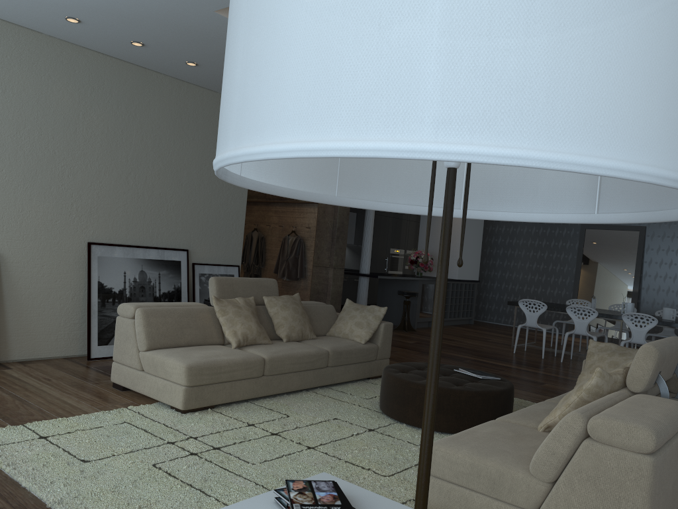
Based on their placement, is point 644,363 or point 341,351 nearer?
point 644,363

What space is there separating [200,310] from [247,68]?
14.7 ft

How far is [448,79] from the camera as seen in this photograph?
0.54m

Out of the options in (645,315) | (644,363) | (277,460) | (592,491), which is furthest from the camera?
(645,315)

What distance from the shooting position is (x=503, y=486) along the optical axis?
262cm

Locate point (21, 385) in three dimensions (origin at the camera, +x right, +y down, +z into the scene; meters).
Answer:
(-2.48, 1.02, 4.59)

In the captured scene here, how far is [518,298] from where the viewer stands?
1276cm

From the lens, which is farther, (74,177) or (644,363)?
(74,177)

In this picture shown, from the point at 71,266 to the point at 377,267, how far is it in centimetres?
850

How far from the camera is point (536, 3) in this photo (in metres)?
0.53

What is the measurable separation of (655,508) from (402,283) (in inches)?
339

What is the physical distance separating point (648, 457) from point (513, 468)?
22.3 inches

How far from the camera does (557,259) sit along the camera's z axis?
12.3 meters

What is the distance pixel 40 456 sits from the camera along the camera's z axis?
10.3ft

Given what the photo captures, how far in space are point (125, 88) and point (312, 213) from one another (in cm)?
379

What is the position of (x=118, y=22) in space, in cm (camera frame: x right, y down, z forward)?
(-183, -193, 489)

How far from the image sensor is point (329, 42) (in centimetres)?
59

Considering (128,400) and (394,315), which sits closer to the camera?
(128,400)

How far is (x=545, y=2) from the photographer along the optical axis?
54 centimetres

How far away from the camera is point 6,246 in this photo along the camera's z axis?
5.23m

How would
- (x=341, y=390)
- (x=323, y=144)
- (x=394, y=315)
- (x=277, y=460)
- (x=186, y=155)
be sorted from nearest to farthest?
(x=323, y=144)
(x=277, y=460)
(x=341, y=390)
(x=186, y=155)
(x=394, y=315)

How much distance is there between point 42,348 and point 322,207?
14.8ft

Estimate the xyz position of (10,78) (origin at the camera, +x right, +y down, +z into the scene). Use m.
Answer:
(-2.88, -1.54, 5.16)
